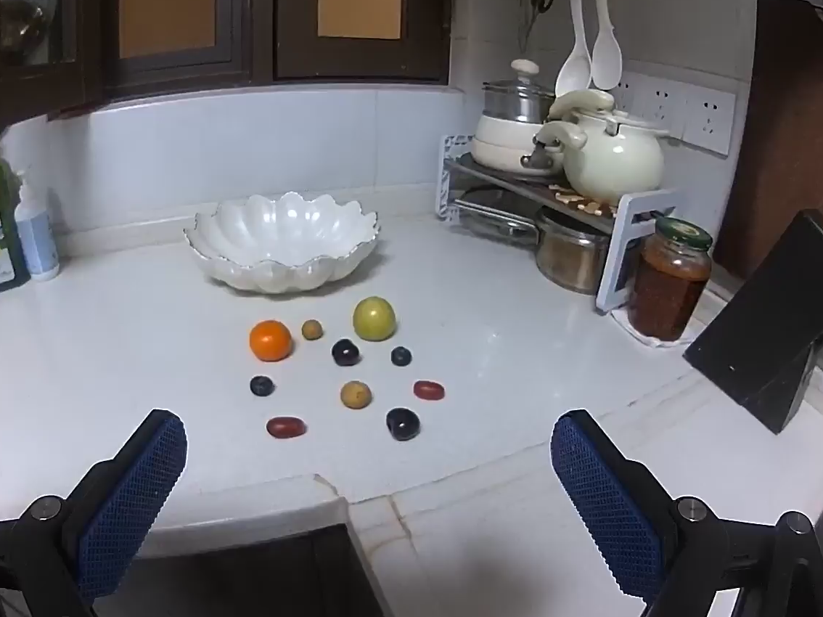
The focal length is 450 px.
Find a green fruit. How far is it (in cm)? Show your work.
Location: (376, 322)
Edges: (374, 296), (374, 340)
Size in pixels = 340 - 296 = 44 px
Real size ~ 4.9 cm
Depth = focal length * real size / size in pixels = 450 * 4.9 / 44 = 50.1 cm
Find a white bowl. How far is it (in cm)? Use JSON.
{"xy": [291, 243], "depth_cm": 72.2}
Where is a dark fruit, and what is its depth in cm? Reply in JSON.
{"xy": [344, 351], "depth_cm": 45.4}
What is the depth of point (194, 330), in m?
0.51
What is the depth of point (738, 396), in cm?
37.4
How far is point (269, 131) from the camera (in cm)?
73.5
